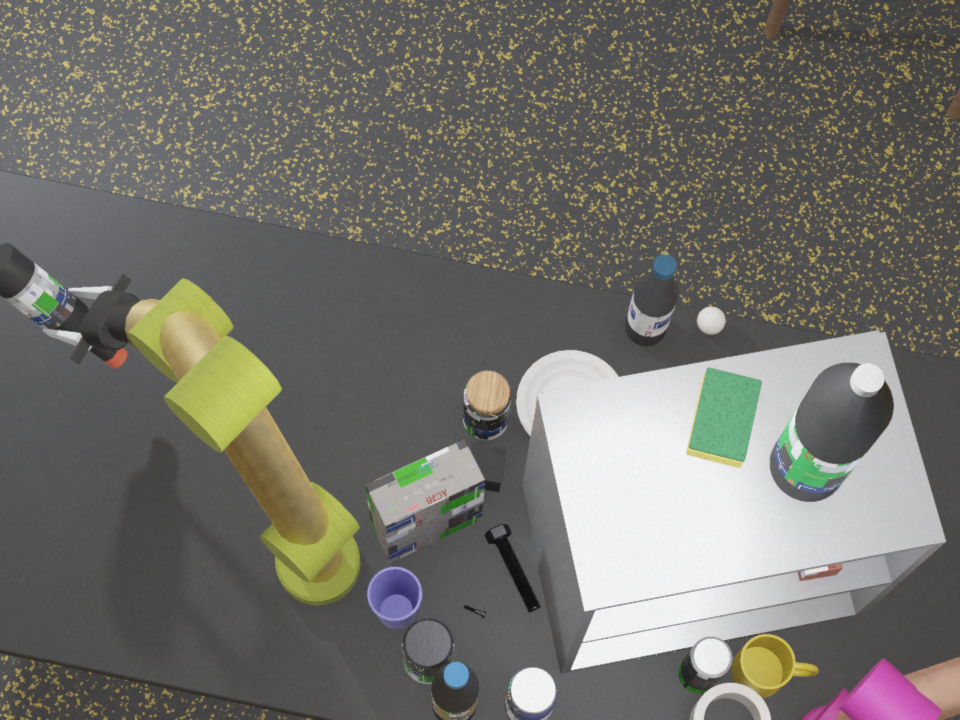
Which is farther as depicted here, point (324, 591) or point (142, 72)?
point (142, 72)

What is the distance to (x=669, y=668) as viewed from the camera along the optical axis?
239.2 centimetres

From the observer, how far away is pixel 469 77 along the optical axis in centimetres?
338.2

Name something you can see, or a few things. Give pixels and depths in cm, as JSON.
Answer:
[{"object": "sponge", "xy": [724, 417], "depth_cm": 203.9}, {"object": "mug", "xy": [767, 665], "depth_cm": 239.2}]

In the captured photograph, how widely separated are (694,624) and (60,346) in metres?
0.97

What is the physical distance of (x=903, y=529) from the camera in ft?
6.67

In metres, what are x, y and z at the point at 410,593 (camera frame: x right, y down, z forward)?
(-0.093, 0.312, 2.380)

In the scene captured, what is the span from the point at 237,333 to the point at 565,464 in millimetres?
679

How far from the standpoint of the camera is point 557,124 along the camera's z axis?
3.35 metres

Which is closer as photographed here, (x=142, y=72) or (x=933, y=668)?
(x=933, y=668)

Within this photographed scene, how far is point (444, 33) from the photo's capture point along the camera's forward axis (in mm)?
3412

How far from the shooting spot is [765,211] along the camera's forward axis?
3303mm

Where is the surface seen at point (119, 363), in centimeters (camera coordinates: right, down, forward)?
(-48.9, 0.5, 241.7)

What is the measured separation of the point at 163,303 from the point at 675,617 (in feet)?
2.41

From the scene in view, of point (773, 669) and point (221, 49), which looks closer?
point (773, 669)

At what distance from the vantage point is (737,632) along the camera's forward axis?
239.7cm

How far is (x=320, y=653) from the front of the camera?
2.39 meters

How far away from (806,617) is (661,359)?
16.35 inches
